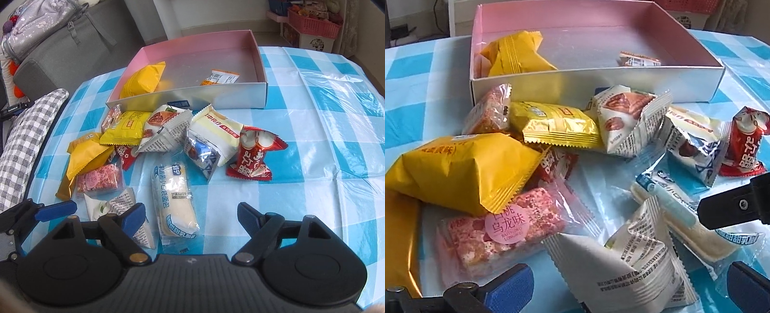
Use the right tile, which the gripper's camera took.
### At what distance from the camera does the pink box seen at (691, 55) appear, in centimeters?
Depth: 36.1 cm.

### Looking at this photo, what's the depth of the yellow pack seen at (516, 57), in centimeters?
That's 28.2 cm.

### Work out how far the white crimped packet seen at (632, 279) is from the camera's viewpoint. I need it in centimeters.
It's about 12.4 cm away.

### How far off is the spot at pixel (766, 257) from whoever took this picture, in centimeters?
I'd estimate 20.2 cm.

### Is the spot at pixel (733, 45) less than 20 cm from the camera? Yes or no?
No

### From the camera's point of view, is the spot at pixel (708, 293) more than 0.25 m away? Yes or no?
No

